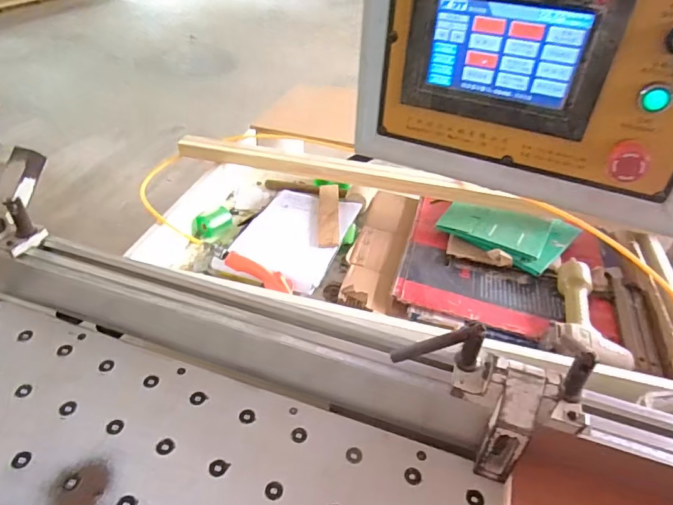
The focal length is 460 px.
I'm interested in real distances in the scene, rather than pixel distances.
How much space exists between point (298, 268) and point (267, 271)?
83 millimetres

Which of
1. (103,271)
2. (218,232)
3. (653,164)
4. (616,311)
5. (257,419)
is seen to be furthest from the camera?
(218,232)

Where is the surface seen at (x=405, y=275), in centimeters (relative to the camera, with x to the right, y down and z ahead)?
(13.9, 4.6, 92.5)

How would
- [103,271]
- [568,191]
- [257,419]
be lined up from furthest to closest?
[103,271] > [257,419] > [568,191]

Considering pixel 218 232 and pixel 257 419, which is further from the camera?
pixel 218 232

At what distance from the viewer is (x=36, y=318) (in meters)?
0.75

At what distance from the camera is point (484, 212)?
1.04 metres

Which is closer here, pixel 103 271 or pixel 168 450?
pixel 168 450

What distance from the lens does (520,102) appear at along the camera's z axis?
511mm

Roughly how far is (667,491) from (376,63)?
23.63 inches

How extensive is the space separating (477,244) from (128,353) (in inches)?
27.49

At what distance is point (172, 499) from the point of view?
1.780ft

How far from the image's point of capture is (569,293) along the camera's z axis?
87.4cm

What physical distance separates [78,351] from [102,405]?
11.5 centimetres

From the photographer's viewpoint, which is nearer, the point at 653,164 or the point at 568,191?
the point at 653,164

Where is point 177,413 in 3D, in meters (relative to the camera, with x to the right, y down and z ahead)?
(-0.216, 0.219, 0.629)

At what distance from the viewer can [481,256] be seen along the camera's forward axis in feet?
3.15

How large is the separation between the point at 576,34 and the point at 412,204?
0.71 metres

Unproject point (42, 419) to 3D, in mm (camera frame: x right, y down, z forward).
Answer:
(-391, 223, 615)

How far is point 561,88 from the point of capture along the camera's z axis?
1.590 ft

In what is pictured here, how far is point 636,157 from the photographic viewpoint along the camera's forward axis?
1.504 ft

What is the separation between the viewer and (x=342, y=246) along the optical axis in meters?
1.02

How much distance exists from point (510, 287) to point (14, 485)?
0.85 m
